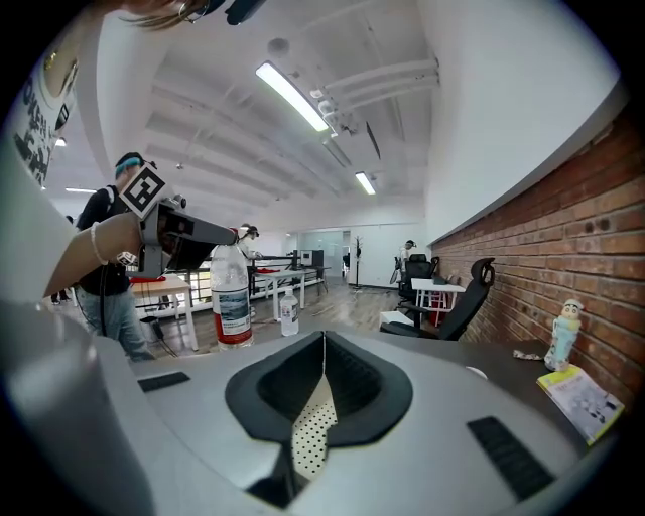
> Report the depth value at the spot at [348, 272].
about 5.26 m
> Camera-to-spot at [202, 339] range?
about 1.60 m
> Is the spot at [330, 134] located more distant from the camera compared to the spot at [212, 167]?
nope
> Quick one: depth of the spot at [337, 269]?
about 5.45 m
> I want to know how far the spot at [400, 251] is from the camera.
about 4.36 m
